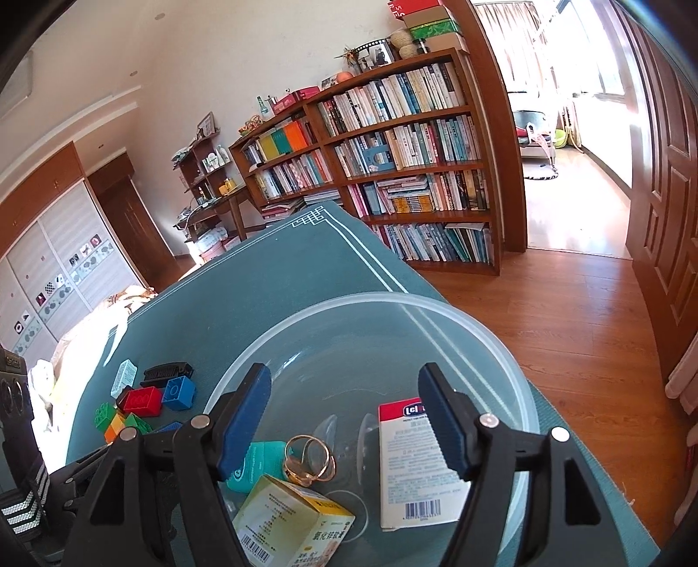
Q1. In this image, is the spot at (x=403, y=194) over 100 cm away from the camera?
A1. Yes.

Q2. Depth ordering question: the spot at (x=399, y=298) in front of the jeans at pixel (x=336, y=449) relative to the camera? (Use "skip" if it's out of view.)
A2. skip

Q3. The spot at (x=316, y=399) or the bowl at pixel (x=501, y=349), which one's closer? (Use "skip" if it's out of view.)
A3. bowl at pixel (x=501, y=349)

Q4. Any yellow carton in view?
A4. Yes.

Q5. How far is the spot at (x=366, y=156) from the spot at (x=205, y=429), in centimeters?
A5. 140.1

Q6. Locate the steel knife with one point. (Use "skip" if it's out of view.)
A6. skip

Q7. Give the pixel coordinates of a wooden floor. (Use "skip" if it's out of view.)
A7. (x=567, y=314)

